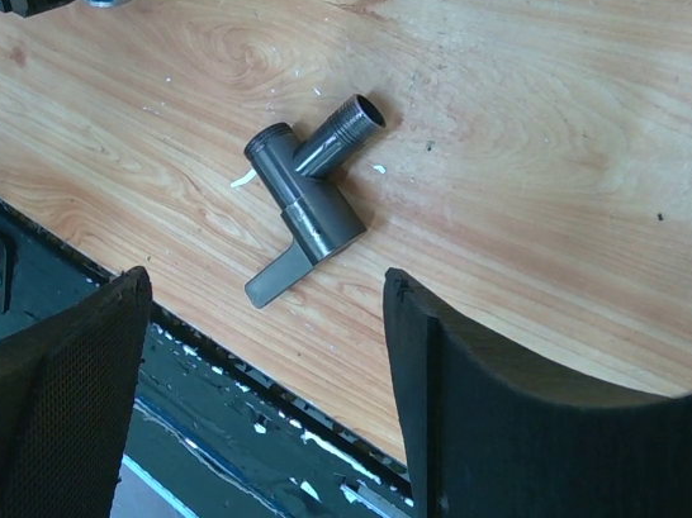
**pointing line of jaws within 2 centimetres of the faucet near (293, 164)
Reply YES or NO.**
NO

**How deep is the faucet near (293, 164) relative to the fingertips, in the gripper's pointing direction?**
9.4 centimetres

